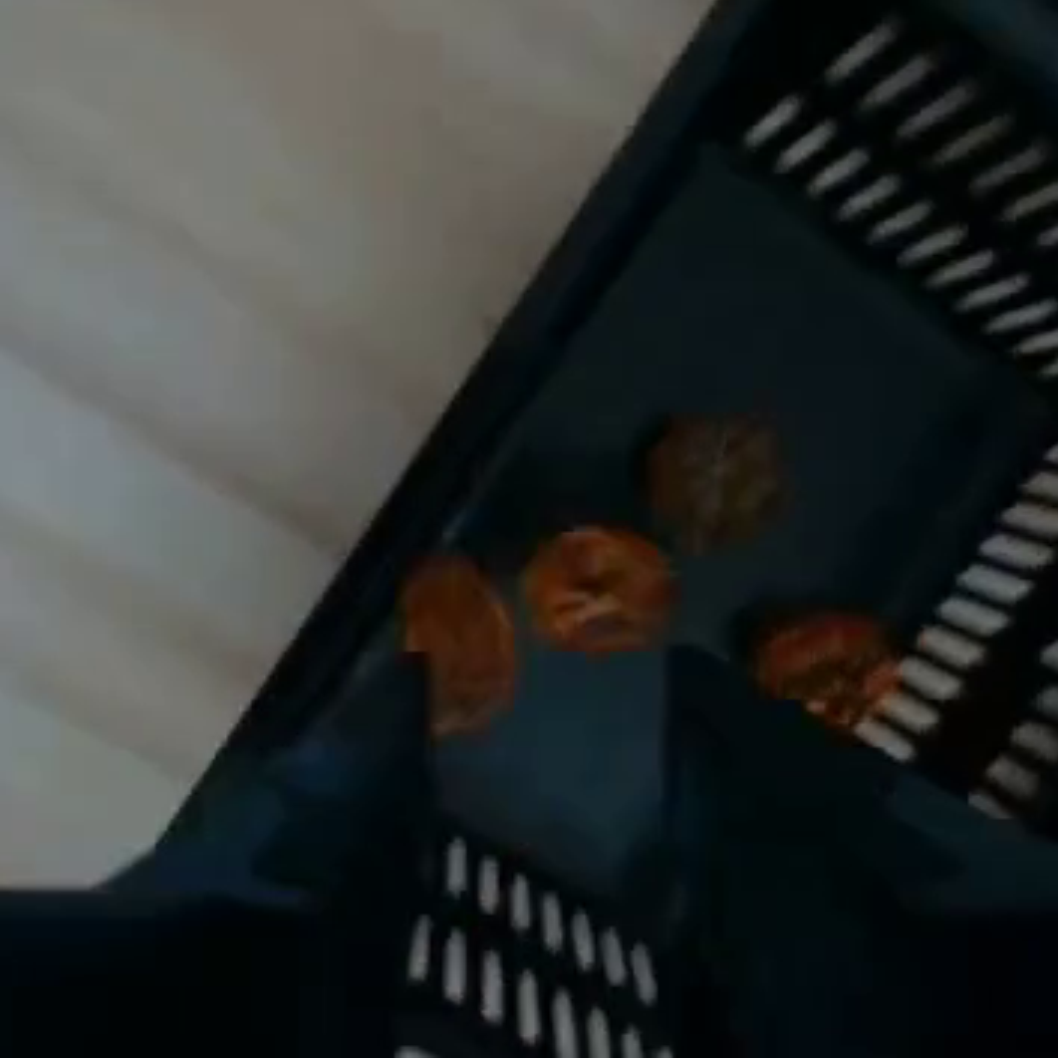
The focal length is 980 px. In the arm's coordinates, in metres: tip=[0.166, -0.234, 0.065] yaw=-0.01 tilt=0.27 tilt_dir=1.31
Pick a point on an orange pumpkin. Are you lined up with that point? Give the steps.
Orange pumpkin: at (599, 581)
Where the gripper would land: (486, 600)
Offset right in the picture: about 0.020 m
Offset up in the picture: about 0.003 m
Picture right, in the arm's axes = (cos(yaw), sin(yaw)) = (cos(-0.01), sin(-0.01)) = (1.000, -0.010)
Picture up, in the arm's axes = (-sin(yaw), cos(yaw)) = (0.010, 1.000)
Move = offset right * picture right + offset up * picture up = 0.020 * (1.000, -0.010) + 0.003 * (0.010, 1.000) = (0.020, 0.003) m
Goal = tip + move = (0.166, -0.234) + (0.020, 0.003) = (0.186, -0.231) m
Length of the move = sqrt(0.020^2 + 0.003^2) = 0.02022 m
Lined up (within 0.02 m)? 0.02022 >= 0.02, so no
